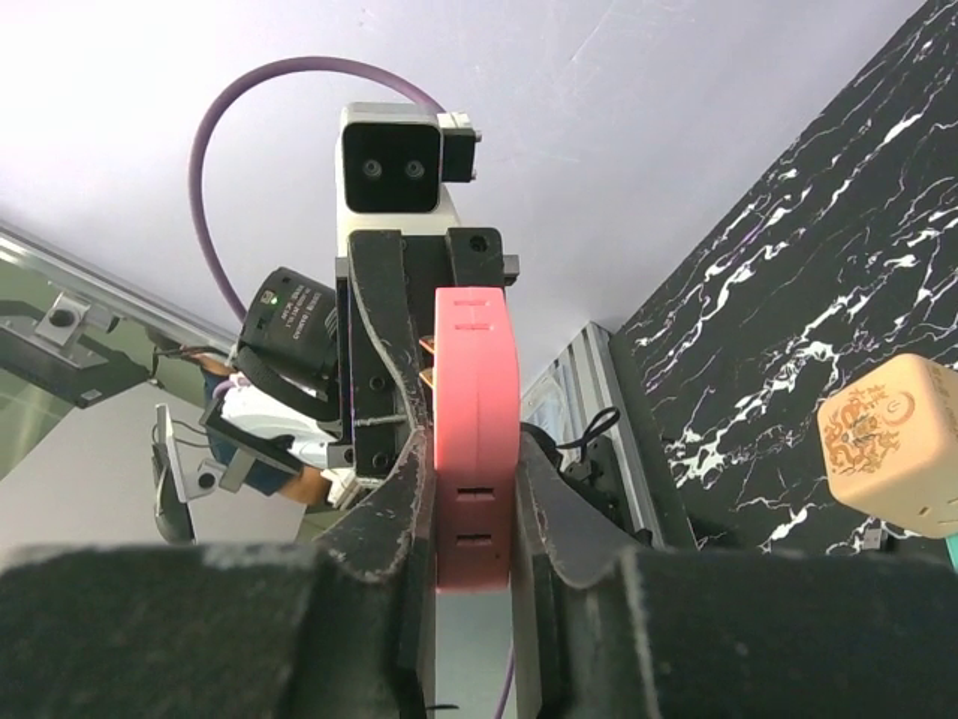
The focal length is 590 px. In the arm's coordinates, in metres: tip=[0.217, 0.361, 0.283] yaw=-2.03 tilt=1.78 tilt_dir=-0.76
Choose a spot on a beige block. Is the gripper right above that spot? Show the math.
Beige block: pixel (889, 426)
Where the gripper would land: right of the image
Gap right in the image ≈ 0.057 m (measured parallel to the ground, though from here the point appears left of the landing spot)
Gap up in the image ≈ 0.082 m
Image right, in the arm's axes = (cos(yaw), sin(yaw)) = (cos(-2.03), sin(-2.03)) = (-0.443, -0.896)
Image up, in the arm's axes = (-sin(yaw), cos(yaw)) = (0.896, -0.443)
Move = gap right × image right + gap up × image up = 0.057 × (-0.443, -0.896) + 0.082 × (0.896, -0.443) = (0.048, -0.087) m
Goal = tip + move = (0.217, 0.361) + (0.048, -0.087) = (0.265, 0.274) m
Distance to move = √(0.048² + (-0.087)²) = 0.099 m
Lined up (within 0.02 m)? 0.099 ≥ 0.02, so no
